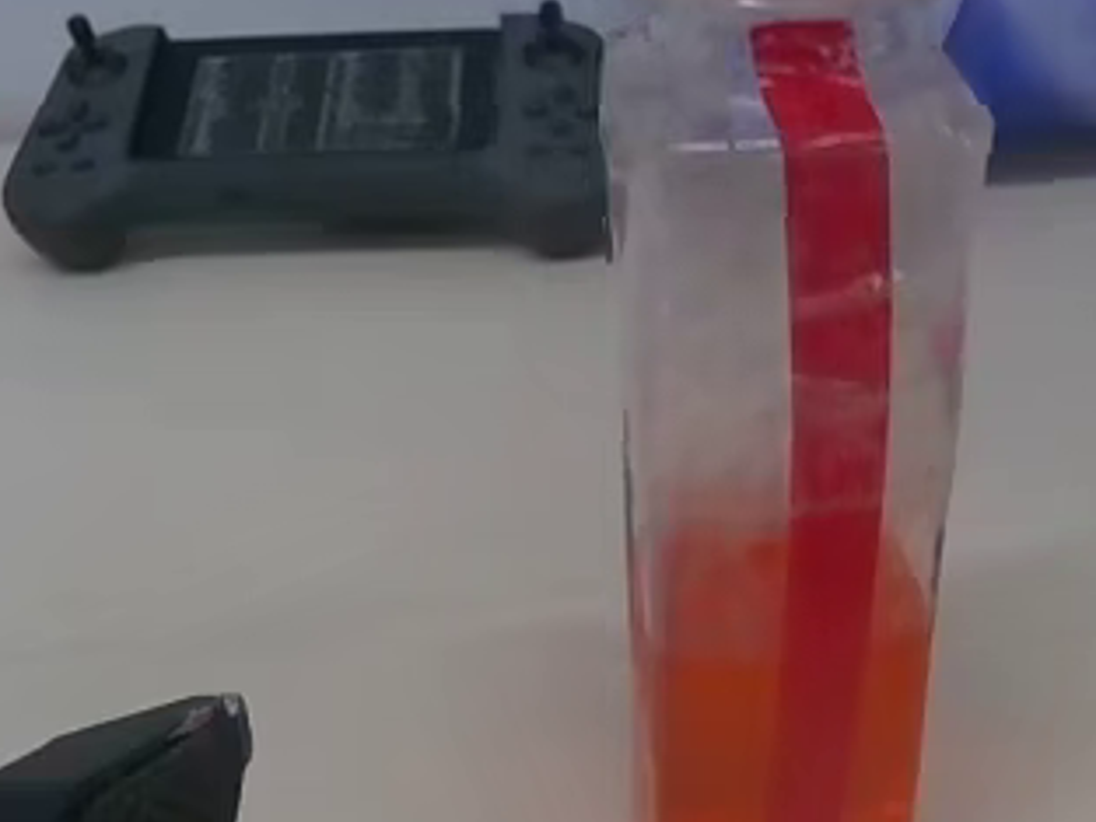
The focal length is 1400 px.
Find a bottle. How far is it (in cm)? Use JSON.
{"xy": [796, 134], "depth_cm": 15.0}
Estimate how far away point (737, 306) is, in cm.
16.1
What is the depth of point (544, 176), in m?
0.446
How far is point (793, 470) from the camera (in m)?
0.174
